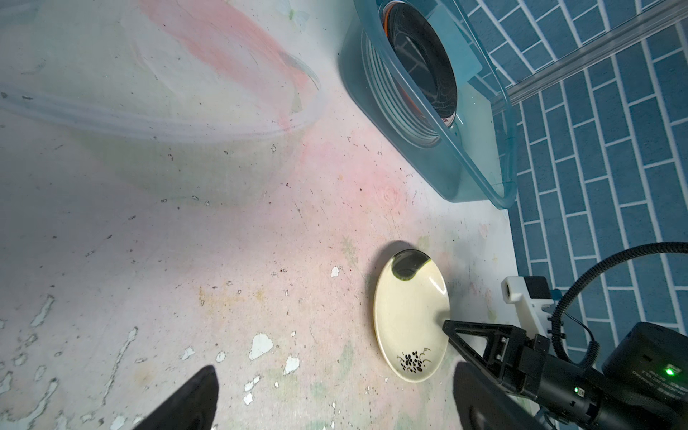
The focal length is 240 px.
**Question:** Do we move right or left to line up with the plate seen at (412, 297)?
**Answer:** Confirmed: right.

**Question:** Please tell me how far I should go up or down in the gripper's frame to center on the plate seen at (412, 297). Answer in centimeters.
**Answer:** The up/down move of the end effector in its own frame that lines it up with the plate seen at (412, 297) is 13.0 centimeters down.

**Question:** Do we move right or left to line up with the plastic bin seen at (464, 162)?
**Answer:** Confirmed: right.

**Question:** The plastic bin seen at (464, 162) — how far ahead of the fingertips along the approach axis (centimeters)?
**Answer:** The plastic bin seen at (464, 162) is 24.9 centimeters ahead.

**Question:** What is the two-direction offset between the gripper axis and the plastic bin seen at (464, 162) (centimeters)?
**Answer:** The alignment correction needed for the plastic bin seen at (464, 162) in the end effector's frame is 16.9 centimeters to the right and 2.8 centimeters up.

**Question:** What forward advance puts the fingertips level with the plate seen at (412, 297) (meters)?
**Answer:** 0.194 meters along the approach axis.

